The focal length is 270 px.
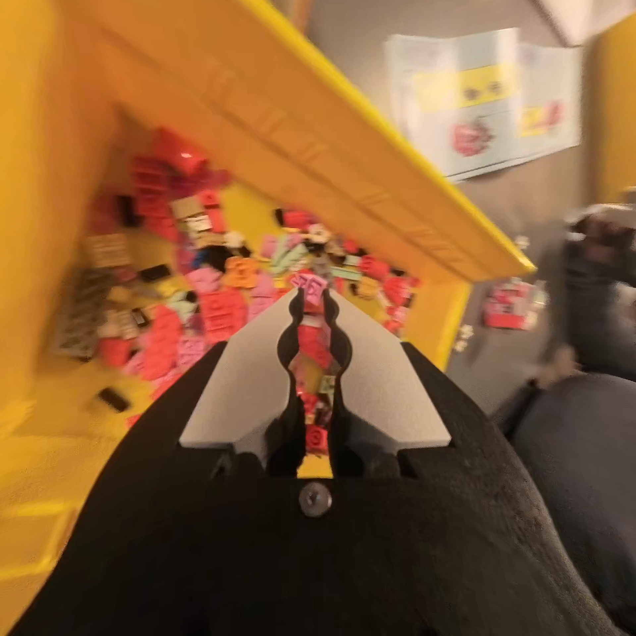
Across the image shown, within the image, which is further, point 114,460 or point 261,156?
point 261,156

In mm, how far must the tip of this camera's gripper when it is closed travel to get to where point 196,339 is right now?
86

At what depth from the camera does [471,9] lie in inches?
10.61

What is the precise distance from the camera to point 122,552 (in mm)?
44

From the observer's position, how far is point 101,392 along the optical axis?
155mm

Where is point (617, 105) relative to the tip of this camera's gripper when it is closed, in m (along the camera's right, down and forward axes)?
(0.489, -0.331, 0.284)

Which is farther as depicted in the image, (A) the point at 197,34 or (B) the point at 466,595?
(A) the point at 197,34

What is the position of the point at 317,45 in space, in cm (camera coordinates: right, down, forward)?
(-0.1, -20.0, 19.6)

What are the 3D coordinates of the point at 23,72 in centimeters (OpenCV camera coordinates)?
(-8.4, -7.0, 7.6)

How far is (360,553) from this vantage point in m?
0.04

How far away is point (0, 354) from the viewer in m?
0.11

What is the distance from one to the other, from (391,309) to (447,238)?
97mm

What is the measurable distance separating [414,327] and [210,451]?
24.3 cm

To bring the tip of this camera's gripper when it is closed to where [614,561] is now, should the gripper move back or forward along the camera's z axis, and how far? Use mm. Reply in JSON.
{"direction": "forward", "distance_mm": 149}

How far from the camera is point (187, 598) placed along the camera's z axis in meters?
0.04

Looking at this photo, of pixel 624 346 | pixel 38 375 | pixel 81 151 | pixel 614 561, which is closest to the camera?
pixel 81 151

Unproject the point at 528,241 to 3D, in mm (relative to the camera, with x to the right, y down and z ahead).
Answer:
(314, -114, 398)

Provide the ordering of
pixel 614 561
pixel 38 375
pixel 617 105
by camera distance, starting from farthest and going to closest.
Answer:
1. pixel 617 105
2. pixel 614 561
3. pixel 38 375

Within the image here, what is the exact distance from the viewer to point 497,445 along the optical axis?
0.06m

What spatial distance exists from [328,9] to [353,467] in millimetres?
341

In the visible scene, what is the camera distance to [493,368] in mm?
400

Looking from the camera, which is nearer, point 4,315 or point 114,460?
point 114,460

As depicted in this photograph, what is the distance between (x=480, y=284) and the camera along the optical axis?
13.81 inches

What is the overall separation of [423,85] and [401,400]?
310 millimetres

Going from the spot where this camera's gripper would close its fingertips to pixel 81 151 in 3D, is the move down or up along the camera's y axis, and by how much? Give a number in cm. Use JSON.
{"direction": "up", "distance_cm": 5.8}

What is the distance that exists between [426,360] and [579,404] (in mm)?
520

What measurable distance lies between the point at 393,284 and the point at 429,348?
0.07m
